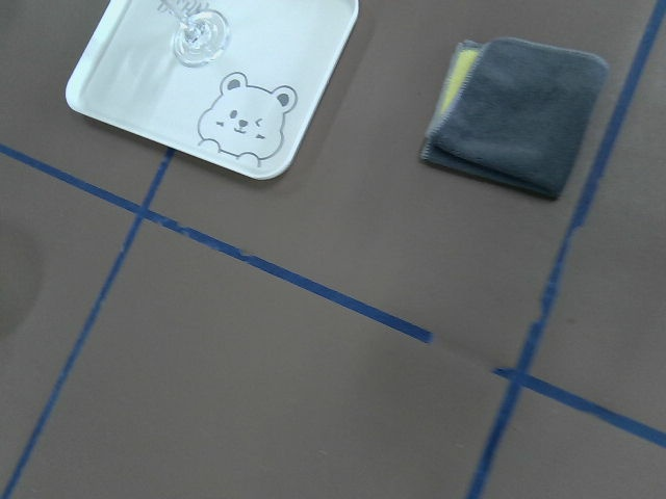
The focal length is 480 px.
Compare the depth of the spot at pixel column 452, row 303 and the spot at pixel column 59, row 361; which is closer to the camera? the spot at pixel column 452, row 303
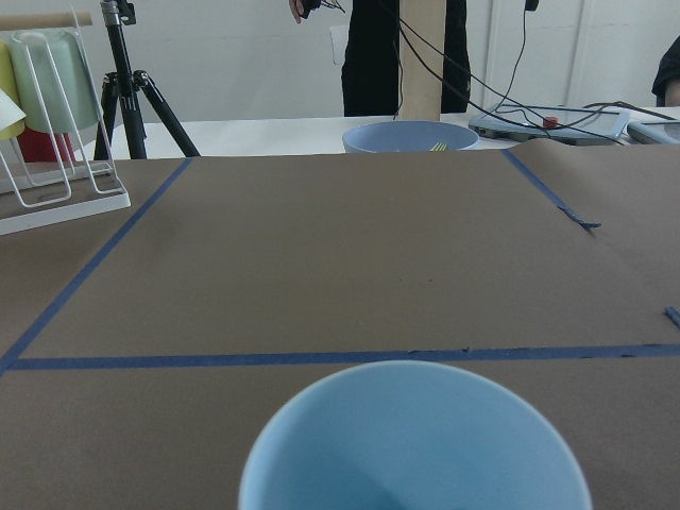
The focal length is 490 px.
Compare the depth of the spot at pixel column 38, row 28 and the spot at pixel column 275, row 474; which is closer to the camera? the spot at pixel column 275, row 474
